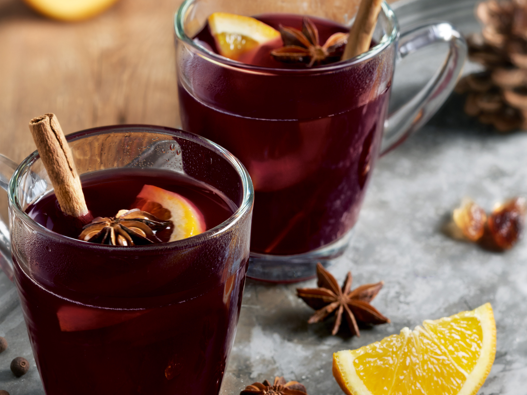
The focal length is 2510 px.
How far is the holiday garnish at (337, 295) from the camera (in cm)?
97.8
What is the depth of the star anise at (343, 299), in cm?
97.8
